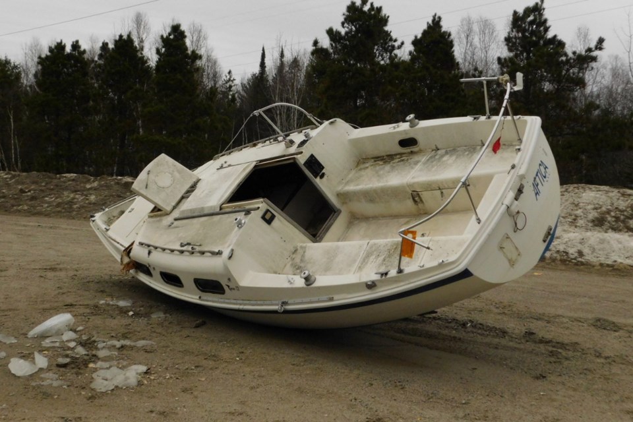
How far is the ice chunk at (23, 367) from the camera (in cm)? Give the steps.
Edge pixels: (9, 362), (37, 371)
Physical size ~ 24.8 cm
Apparent size = sqrt((37 - 9)**2 + (371 - 362)**2) = 29 px
Focal length ~ 640 px
Distance = focal length * physical size / apparent size = 640 * 24.8 / 29 = 547.3 cm
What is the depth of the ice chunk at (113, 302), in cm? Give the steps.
Edge pixels: (99, 302), (132, 303)
Physical size ~ 40.4 cm
Apparent size = sqrt((132 - 99)**2 + (303 - 302)**2) = 33 px
Distance = focal length * physical size / apparent size = 640 * 40.4 / 33 = 783.5 cm
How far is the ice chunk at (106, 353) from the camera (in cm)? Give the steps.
Edge pixels: (96, 355), (116, 351)
Physical size ~ 18.9 cm
Apparent size = sqrt((116 - 96)**2 + (355 - 351)**2) = 20 px
Distance = focal length * physical size / apparent size = 640 * 18.9 / 20 = 604.8 cm
